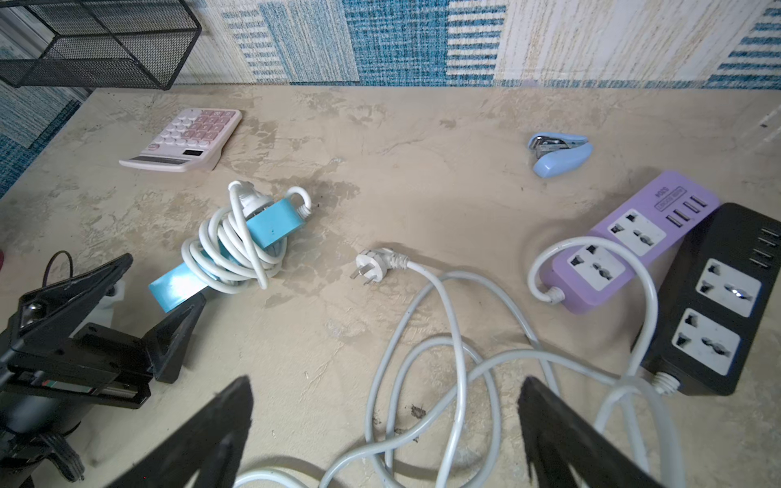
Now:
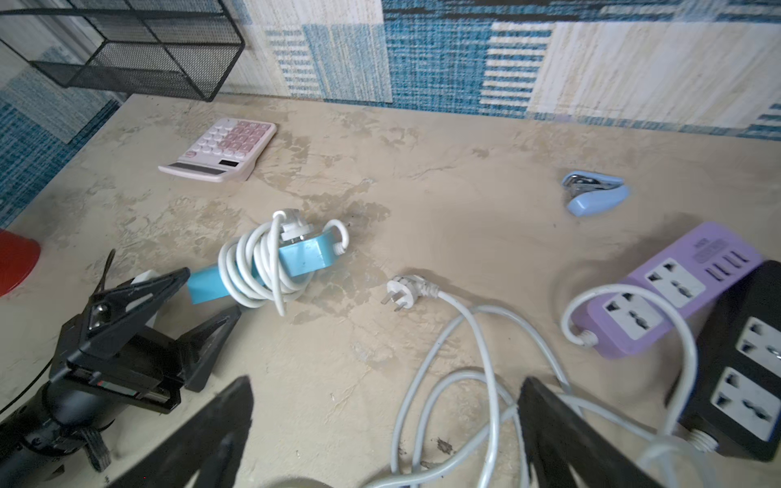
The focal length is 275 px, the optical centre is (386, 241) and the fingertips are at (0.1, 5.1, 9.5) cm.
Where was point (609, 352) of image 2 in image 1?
[576, 306]
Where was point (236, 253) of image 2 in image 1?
[199, 237]
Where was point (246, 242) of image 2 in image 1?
[208, 224]
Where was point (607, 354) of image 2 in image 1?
[573, 308]
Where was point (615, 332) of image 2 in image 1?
[580, 285]
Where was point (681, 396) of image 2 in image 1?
[643, 341]
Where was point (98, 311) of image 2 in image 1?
[30, 310]
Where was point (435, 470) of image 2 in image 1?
[407, 434]
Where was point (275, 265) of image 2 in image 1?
[247, 240]
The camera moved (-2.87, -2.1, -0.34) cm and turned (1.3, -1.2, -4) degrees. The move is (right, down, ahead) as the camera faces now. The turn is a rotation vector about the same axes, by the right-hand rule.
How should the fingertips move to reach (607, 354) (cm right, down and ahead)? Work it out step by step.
Same point in image 1: (573, 308)
Lens distortion: small
Corrected for the turn = (573, 308) rotated by (-1.3, 1.2, 4) degrees = (577, 329)
Disparity in x = 577 - 607 = -30 px
Pixels from centre = 577 - 386 = 191 px
Depth = (focal length * move right - pixels from centre * move ahead) / disparity = (275 * (-2.87) - 191 * (-0.34)) / (-30) = (-789.25 - (-64.94)) / (-30) = -724.31 / (-30) = 24.1 cm
Right of the camera ≈ 19.4 cm
Down from the camera ≈ 9.2 cm
Offset = (right, down, depth) - fingertips = (19.4, 9.2, 24.1) - (0.1, 5.1, 9.5) = (19.3, 4.1, 14.6) cm
Would the fingertips close on that exact spot? no
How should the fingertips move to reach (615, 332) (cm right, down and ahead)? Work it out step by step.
Same point in image 1: (580, 285)
Lens distortion: small
Corrected for the turn = (580, 285) rotated by (-1.3, 1.2, 4) degrees = (586, 306)
Disparity in x = 586 - 615 = -29 px
Pixels from centre = 586 - 386 = 200 px
Depth = (focal length * move right - pixels from centre * move ahead) / disparity = (275 * (-2.87) - 200 * (-0.34)) / (-29) = (-789.25 - (-68)) / (-29) = -721.25 / (-29) = 24.9 cm
Right of the camera ≈ 20.8 cm
Down from the camera ≈ 7.7 cm
Offset = (right, down, depth) - fingertips = (20.8, 7.7, 24.9) - (0.1, 5.1, 9.5) = (20.7, 2.6, 15.4) cm
Would the fingertips close on that exact spot? no
